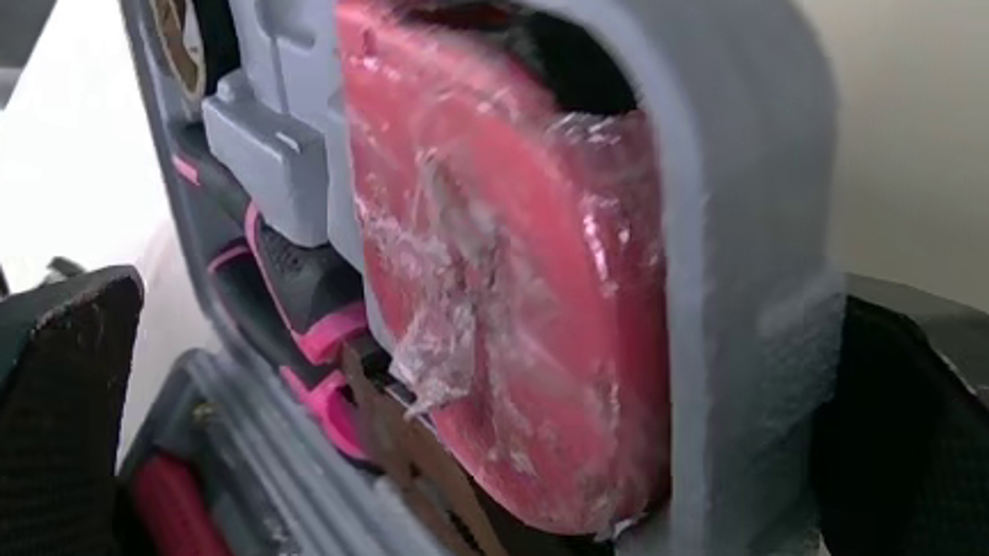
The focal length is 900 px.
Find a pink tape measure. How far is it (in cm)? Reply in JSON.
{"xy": [513, 266], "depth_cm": 7.8}
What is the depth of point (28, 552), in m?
0.07
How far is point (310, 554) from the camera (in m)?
0.20
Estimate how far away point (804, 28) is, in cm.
6.7
